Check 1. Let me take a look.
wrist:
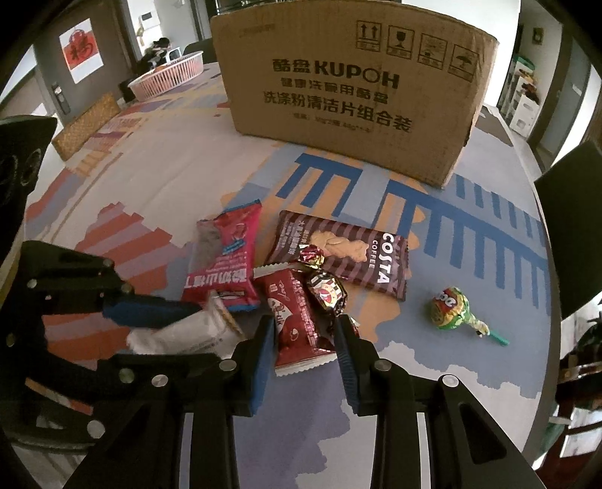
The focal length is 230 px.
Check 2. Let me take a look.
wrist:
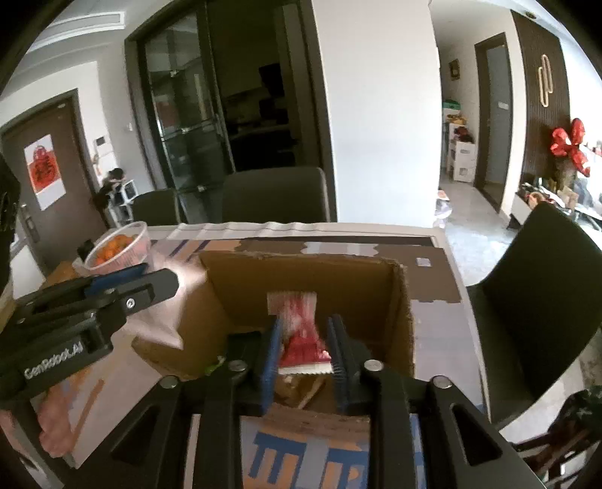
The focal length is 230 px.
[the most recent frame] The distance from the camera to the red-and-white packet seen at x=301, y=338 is 11cm.
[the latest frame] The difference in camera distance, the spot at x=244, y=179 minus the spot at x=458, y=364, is 47cm.
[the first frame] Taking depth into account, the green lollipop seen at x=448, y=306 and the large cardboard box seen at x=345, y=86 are 16cm apart.
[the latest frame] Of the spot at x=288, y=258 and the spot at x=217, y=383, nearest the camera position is the spot at x=217, y=383.
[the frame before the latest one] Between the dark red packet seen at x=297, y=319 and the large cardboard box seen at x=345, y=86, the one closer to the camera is the dark red packet.
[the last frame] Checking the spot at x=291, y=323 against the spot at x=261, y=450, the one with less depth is the spot at x=291, y=323.
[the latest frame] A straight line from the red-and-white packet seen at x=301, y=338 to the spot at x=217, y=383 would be 5cm long.
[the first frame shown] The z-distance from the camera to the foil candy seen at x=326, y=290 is 12cm.
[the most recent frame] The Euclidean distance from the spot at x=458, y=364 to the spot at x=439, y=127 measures 114cm.
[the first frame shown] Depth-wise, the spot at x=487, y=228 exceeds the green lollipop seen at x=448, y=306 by 5cm.
